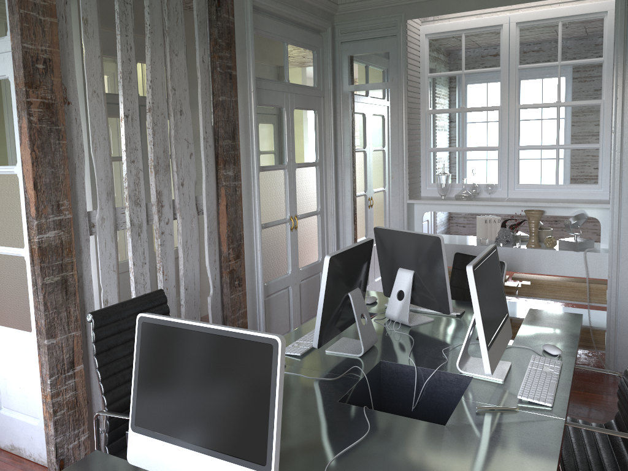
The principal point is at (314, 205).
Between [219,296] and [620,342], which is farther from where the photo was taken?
[620,342]

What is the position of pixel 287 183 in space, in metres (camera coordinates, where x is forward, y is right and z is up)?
(4.16, -0.20, 0.17)

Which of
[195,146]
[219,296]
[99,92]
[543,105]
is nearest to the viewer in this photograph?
[99,92]

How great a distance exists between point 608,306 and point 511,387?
7.42 ft

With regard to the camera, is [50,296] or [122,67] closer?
[50,296]

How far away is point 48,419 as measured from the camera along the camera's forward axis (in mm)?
2397

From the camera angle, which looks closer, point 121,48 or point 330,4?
point 121,48

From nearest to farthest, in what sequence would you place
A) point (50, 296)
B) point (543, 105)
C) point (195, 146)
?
point (50, 296)
point (543, 105)
point (195, 146)

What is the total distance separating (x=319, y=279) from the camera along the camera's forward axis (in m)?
4.69

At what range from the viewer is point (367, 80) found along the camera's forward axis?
463cm

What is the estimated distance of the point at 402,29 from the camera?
438cm

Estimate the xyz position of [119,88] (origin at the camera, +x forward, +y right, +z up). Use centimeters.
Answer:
(273, -97, 59)

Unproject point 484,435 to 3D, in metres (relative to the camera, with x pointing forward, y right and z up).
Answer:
(1.75, 0.55, -0.74)

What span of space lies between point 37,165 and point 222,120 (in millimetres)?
1282

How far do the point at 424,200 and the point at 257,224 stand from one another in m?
1.50

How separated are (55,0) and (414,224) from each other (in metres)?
3.27

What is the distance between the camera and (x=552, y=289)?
4.06 metres

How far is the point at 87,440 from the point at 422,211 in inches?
122

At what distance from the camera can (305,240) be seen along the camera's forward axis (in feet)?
14.6

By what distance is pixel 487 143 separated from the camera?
14.8 feet

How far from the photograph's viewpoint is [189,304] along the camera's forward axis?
3.21 m

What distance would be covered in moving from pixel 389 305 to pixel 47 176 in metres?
1.78

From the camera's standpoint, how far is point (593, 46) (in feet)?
13.3
